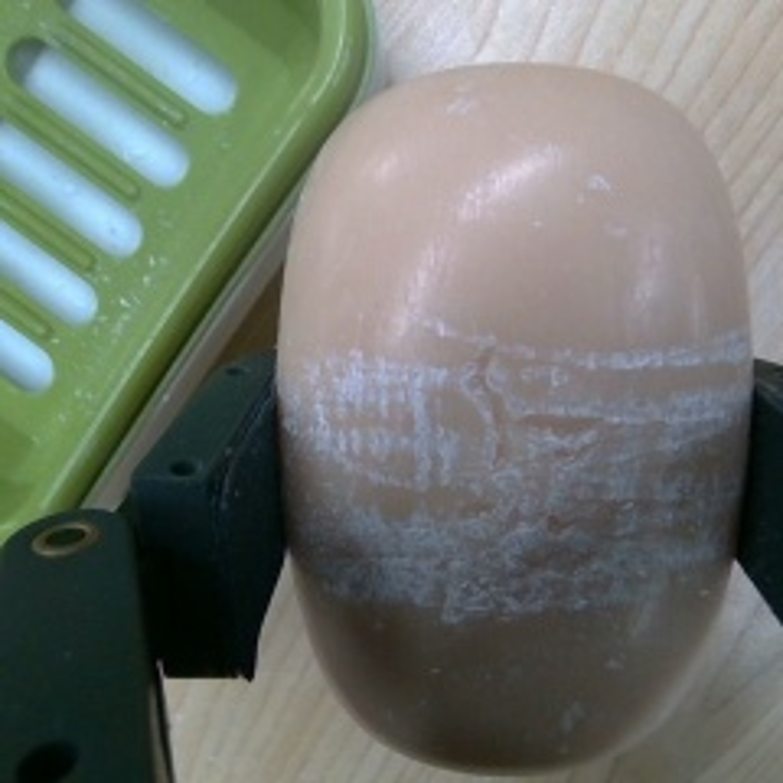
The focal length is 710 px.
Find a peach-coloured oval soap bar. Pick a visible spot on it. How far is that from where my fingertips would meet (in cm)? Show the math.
Where the fingertips would meet: pixel (491, 438), depth ≈ 11.4 cm
Peach-coloured oval soap bar: pixel (513, 353), depth ≈ 6.3 cm
Forward = object depth − fingertip depth = 6.3 − 11.4 = -5.1 cm
Right of the fingertips ≈ -0.2 cm
Down from the fingertips ≈ -1.1 cm
Straight-line distance = √(forward² + right² + down²) = √((-5.1)² + (-0.2)² + (-1.1)²) = 5.2 cm
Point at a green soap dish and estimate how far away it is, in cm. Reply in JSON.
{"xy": [24, 164], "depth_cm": 14.2}
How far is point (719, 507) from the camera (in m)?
0.074
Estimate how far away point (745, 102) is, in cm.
14.3
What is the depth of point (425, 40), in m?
0.144
